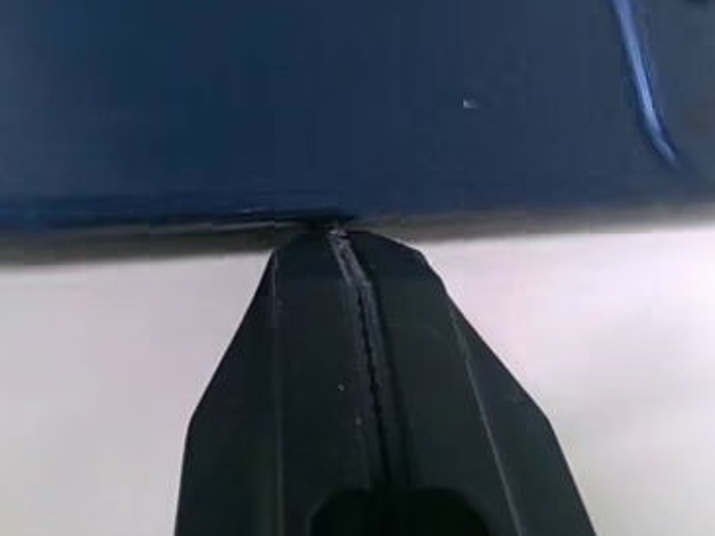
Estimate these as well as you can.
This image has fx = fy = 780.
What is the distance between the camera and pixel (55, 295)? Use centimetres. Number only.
8.7
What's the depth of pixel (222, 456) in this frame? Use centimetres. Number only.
6.1
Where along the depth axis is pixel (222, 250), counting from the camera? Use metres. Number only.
0.095
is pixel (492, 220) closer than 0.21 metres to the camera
Yes.
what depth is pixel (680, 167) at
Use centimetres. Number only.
13.6
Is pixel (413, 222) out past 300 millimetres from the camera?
No.
